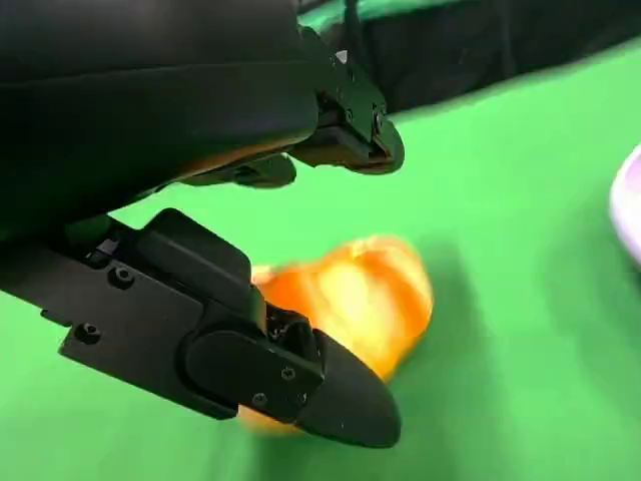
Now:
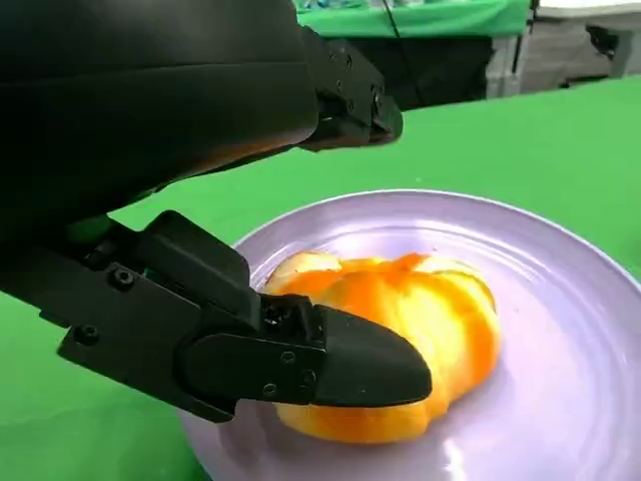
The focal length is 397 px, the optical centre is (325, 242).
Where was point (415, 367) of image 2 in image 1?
on the gripper
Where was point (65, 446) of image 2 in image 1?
[523, 388]
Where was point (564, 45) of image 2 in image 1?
out of view
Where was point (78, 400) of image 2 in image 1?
[499, 344]
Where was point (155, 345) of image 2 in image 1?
on the gripper
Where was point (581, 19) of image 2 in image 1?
out of view
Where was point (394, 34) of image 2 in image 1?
out of view
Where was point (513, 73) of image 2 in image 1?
out of view
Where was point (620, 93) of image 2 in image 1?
out of view
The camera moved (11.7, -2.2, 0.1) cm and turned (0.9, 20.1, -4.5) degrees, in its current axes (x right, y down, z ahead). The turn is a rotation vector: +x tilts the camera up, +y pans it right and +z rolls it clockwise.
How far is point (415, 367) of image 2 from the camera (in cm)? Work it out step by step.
Same point in image 1: it moves with the camera, so can't triangulate
Depth ~ 10.8 cm
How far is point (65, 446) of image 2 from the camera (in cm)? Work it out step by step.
Same point in image 1: (523, 388)
Lens distortion: small
Without the rotation = (523, 388) rotated by (-0.9, -20.1, 4.5) degrees = (360, 389)
Disparity in x = 360 - 65 = 295 px
Pixels from centre = 360 - 325 = 35 px
Depth = (focal length * move right - pixels from centre * move ahead) / disparity = (397 * 11.7 - 35 * 0.1) / 295 = (4644.9 - 3.5) / 295 = 4641.4 / 295 = 15.7 cm
